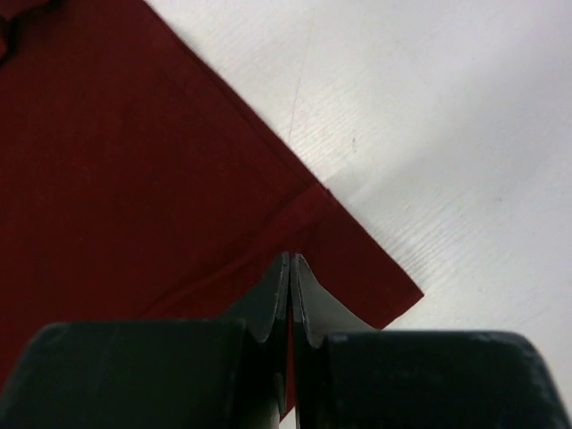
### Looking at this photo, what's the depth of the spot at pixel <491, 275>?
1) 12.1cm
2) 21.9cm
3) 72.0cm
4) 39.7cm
2)

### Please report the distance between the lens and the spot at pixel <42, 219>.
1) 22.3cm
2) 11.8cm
1)

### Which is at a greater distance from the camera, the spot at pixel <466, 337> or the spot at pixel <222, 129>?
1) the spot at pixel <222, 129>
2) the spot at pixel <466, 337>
1)

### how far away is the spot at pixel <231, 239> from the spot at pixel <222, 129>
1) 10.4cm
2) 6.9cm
2)

